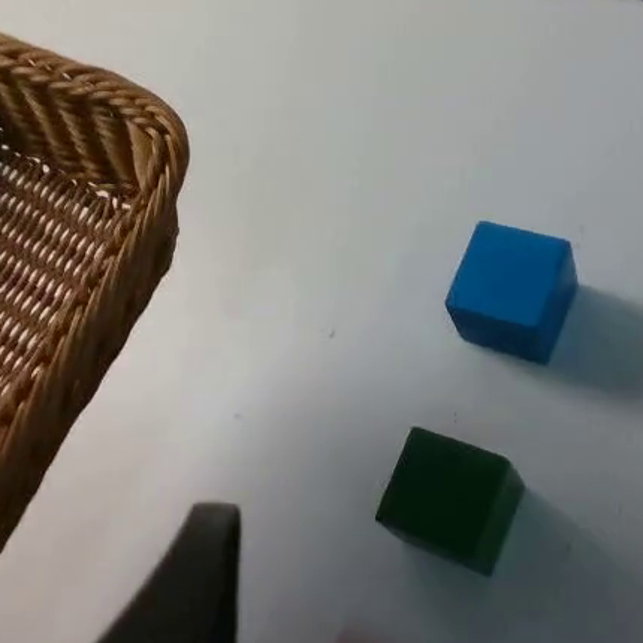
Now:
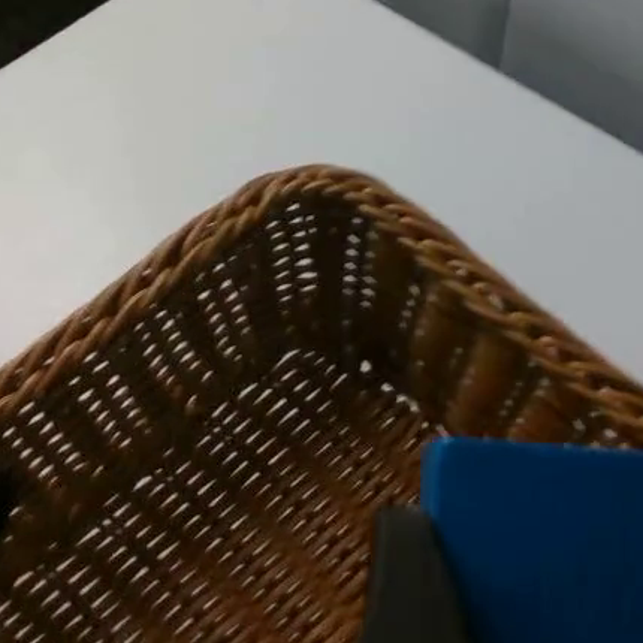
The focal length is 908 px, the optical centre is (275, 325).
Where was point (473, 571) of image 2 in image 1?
out of view
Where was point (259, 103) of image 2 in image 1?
[40, 21]
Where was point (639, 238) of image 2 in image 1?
out of view
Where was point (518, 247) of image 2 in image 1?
[246, 35]
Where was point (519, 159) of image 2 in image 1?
out of view
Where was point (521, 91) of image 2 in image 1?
out of view
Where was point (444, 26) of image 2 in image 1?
out of view
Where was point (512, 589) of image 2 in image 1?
out of view
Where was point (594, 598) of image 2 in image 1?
out of view
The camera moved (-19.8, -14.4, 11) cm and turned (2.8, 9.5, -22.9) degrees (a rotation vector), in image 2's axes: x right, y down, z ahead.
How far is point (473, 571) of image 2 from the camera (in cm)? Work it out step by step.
Same point in image 1: out of view, so can't triangulate
Depth by eye ≈ 11.0 cm
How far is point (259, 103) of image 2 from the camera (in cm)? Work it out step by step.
Same point in image 1: (40, 21)
Lens distortion: small
Corrected for the turn = (40, 21) rotated by (-2.8, -9.5, 22.9) degrees = (17, -43)
Disparity in x = 17 - 259 = -242 px
Pixels from centre = 17 - 275 = -258 px
Depth = (focal length × move right - pixels from centre × move ahead) / disparity = (908 × (-19.8) - (-258) × 11) / (-242) = (-17978.4 - (-2838)) / (-242) = -15140.4 / (-242) = 62.6 cm
